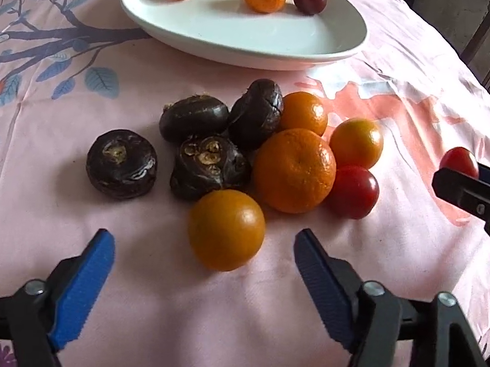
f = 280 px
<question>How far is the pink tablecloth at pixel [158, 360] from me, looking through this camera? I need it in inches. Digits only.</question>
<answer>4.1</answer>
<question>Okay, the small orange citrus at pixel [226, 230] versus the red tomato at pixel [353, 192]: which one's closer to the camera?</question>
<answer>small orange citrus</answer>
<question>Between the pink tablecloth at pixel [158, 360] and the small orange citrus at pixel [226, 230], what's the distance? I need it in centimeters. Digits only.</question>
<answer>7.1</answer>
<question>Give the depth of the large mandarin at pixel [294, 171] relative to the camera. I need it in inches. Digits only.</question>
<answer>5.2</answer>
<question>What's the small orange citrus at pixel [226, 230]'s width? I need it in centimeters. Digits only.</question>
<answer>3.5</answer>
